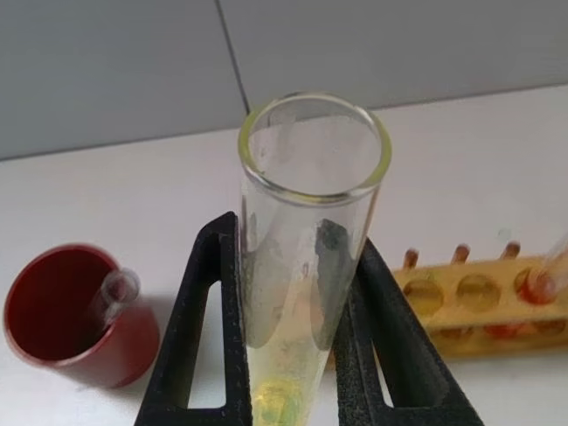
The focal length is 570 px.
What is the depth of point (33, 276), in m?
0.377
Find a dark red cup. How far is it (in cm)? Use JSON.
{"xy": [52, 291], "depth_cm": 39.6}
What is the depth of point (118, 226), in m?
0.486
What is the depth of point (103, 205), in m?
0.498
